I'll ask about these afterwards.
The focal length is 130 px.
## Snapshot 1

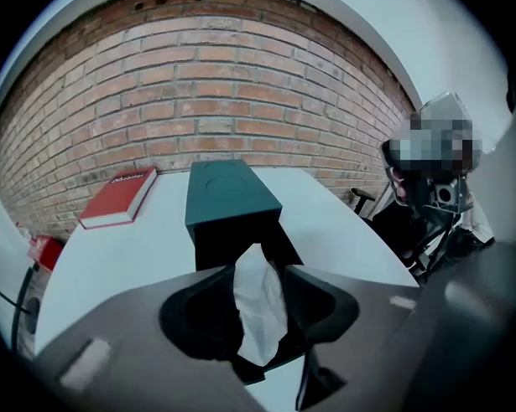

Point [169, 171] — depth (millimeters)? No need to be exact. about 401 millimetres
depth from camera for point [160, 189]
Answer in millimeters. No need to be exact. about 325 millimetres
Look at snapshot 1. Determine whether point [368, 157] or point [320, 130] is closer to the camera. point [320, 130]
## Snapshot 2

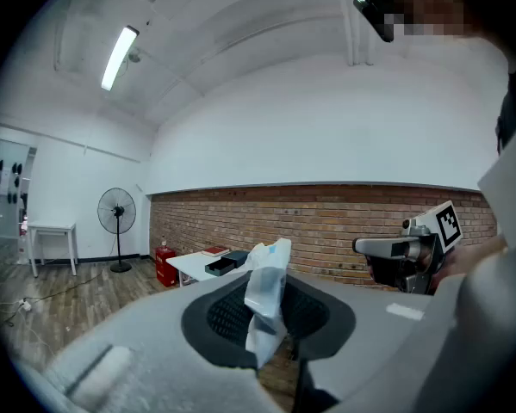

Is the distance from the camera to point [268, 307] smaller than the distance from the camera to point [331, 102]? yes
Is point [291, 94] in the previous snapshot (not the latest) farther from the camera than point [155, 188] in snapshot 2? no
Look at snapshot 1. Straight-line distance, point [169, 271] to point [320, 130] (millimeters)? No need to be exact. about 679 millimetres
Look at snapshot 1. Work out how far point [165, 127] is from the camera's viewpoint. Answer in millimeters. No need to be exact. about 313 millimetres
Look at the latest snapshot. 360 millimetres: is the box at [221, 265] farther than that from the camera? yes
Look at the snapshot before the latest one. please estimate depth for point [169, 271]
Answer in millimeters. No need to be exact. about 164 millimetres
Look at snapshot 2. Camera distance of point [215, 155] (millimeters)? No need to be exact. about 1404 millimetres
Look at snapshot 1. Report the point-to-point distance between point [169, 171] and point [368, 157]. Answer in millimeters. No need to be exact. about 1133 millimetres
